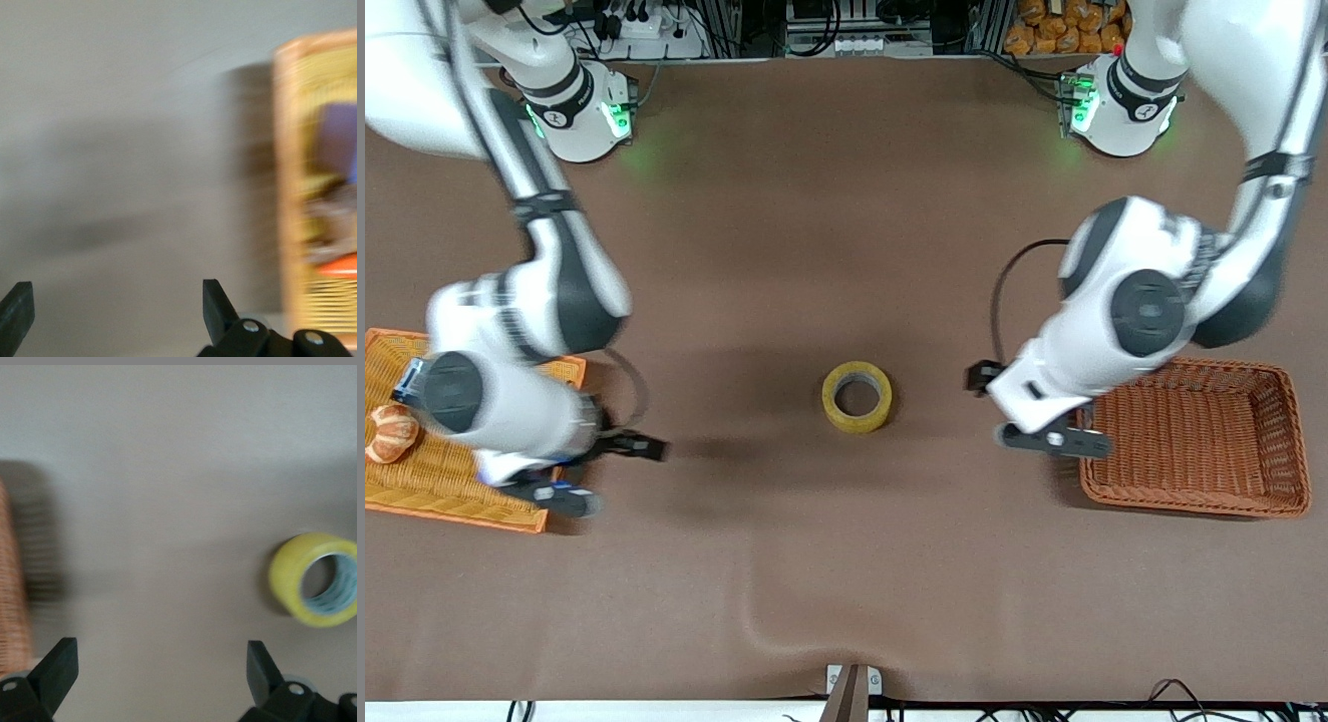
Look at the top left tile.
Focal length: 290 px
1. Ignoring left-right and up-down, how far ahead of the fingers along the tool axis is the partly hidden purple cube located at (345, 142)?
Roughly 8.9 centimetres.
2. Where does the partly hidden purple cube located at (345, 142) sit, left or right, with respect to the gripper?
Right.
